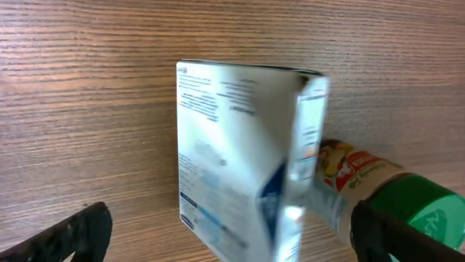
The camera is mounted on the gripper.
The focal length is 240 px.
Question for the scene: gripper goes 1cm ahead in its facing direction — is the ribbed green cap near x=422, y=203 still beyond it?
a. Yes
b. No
a.
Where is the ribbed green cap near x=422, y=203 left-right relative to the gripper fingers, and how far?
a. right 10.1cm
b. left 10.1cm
a.
